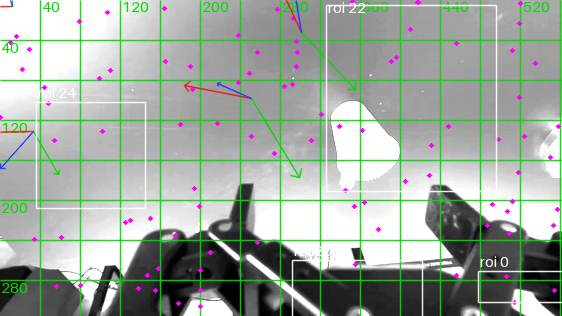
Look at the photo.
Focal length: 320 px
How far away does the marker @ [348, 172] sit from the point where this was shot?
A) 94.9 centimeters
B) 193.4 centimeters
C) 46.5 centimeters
C
